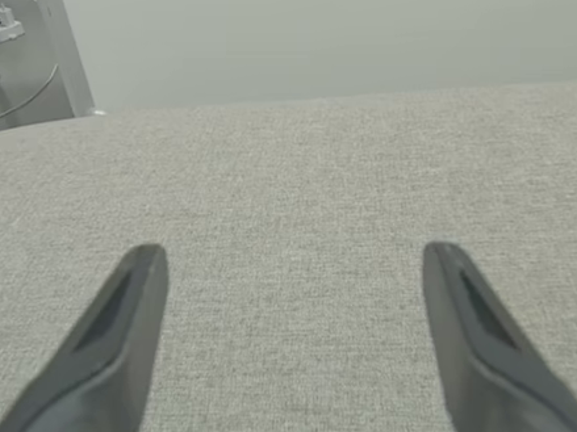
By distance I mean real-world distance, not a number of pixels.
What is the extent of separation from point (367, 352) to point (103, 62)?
1.865 ft

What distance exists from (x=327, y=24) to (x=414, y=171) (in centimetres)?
36.2

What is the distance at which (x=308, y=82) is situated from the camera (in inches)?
27.22

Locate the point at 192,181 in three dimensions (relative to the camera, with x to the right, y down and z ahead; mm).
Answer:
(-53, -19, 352)

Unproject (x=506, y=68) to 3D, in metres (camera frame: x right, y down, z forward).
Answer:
(0.222, -0.151, 0.660)

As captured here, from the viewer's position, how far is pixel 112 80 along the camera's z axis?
2.358 feet

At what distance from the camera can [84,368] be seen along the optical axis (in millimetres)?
77

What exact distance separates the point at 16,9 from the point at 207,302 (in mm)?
2008

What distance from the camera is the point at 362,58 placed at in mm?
671

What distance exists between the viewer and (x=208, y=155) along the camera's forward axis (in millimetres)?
379

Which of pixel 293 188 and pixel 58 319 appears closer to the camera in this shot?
pixel 58 319

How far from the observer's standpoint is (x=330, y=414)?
0.718 ft

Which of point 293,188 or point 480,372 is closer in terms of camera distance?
point 480,372

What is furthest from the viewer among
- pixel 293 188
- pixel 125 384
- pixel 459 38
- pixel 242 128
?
pixel 459 38

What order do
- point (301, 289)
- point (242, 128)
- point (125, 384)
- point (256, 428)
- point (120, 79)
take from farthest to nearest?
point (120, 79)
point (242, 128)
point (301, 289)
point (256, 428)
point (125, 384)

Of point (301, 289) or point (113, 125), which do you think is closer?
point (301, 289)

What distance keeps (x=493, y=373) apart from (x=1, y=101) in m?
1.570

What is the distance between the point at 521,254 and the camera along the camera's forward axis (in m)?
0.271

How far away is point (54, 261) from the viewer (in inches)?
12.13

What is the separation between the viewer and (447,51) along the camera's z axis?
2.153 ft

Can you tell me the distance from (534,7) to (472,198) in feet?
1.304

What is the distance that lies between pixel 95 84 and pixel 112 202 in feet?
1.390

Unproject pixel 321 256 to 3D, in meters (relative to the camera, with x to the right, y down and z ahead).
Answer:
(0.015, 0.018, 0.284)
